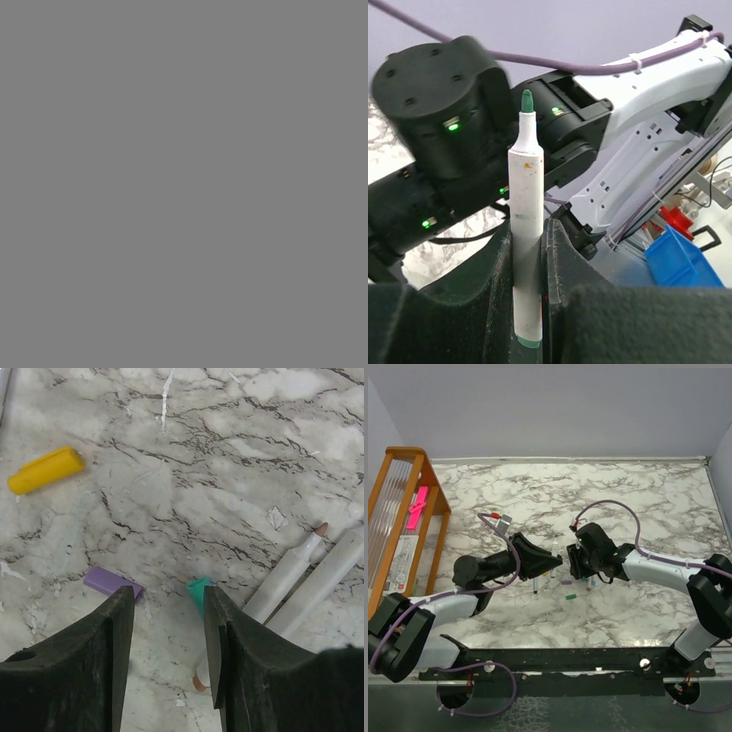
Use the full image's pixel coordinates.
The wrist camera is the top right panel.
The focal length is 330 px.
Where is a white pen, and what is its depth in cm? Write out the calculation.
Location: (525, 174)
Edge pixels: (509, 219), (543, 219)
Size in pixels = 543 - 509 = 34 px
Physical size ≈ 1.2 cm
Distance from the camera = focal length · physical size / size in pixels = 330 · 1.2 / 34 = 11.6 cm
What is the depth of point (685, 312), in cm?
3.2
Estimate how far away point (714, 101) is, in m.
0.368
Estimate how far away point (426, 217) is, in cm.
22.4
